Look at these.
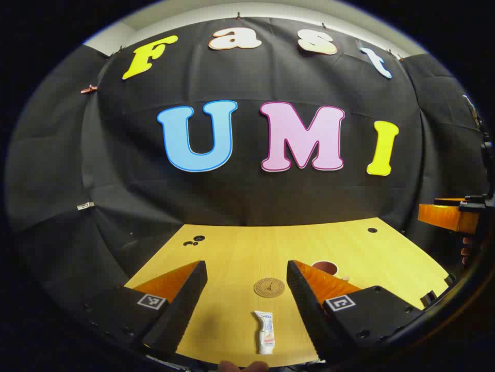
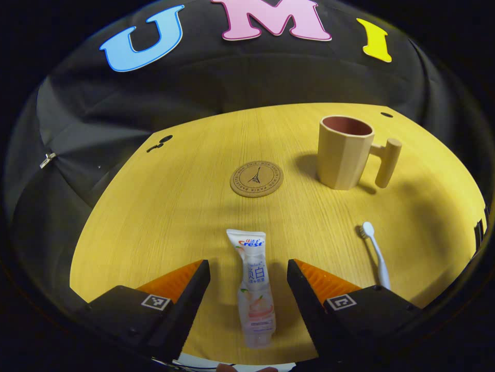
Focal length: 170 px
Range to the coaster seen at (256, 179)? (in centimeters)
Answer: About 27.1cm
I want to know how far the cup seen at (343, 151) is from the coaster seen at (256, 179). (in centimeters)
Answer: About 14.4cm
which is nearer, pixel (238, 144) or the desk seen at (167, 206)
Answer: The desk seen at (167, 206)
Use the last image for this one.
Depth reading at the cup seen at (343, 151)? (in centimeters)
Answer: About 17.3cm
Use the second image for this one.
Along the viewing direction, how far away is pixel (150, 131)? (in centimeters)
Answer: About 57.8cm
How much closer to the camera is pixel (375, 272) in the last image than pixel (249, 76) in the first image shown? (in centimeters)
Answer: 41.0cm
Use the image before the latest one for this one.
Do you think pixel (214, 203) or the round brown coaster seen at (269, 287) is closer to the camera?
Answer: The round brown coaster seen at (269, 287)
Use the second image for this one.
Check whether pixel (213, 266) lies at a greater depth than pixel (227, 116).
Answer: No
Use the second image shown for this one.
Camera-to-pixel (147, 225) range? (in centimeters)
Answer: About 23.9cm
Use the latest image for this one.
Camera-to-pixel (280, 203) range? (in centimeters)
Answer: About 22.9cm
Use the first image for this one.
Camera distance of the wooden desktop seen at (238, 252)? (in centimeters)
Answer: About 58.7cm
